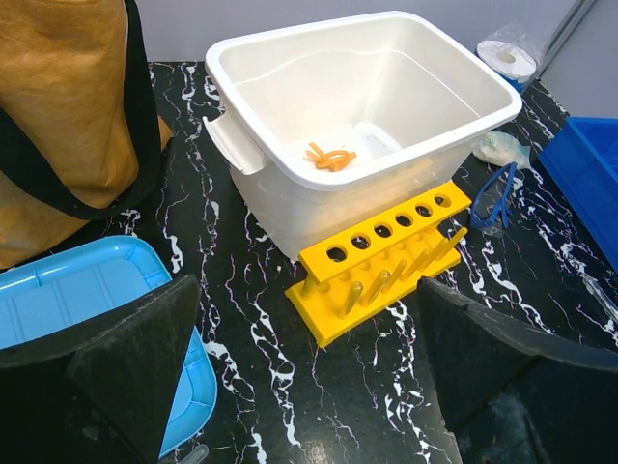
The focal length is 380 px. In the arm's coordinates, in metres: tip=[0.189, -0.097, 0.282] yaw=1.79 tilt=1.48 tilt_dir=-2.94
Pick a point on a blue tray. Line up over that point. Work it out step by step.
Blue tray: pixel (48, 295)
Spot straight below the gripper: (263, 413)
Gap right in the picture ~ -0.234 m
Gap up in the picture ~ 0.102 m
Picture right, in the arm's axes = (cos(yaw), sin(yaw)) = (cos(1.79), sin(1.79)) = (-0.217, 0.976)
Picture up, in the arm's axes = (-sin(yaw), cos(yaw)) = (-0.976, -0.217)
Move = gap right * picture right + gap up * picture up = -0.234 * (-0.217, 0.976) + 0.102 * (-0.976, -0.217) = (-0.049, -0.251) m
Goal = tip + move = (0.189, -0.097) + (-0.049, -0.251) = (0.140, -0.348) m
Length of the move = sqrt((-0.049)**2 + (-0.251)**2) = 0.256 m
Lined up to begin with (within 0.02 m)? 0.256 >= 0.02, so no
